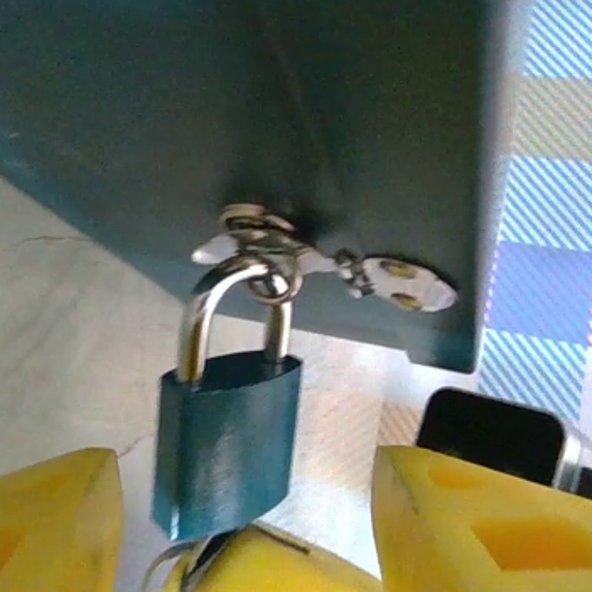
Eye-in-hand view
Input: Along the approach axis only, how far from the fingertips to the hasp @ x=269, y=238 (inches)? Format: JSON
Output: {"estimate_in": 0.8}
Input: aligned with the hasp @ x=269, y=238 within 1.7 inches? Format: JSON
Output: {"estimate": true}
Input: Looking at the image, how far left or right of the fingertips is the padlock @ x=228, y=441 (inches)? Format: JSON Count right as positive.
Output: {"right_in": -0.1}
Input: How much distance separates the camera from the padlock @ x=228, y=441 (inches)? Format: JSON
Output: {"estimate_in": 3.9}
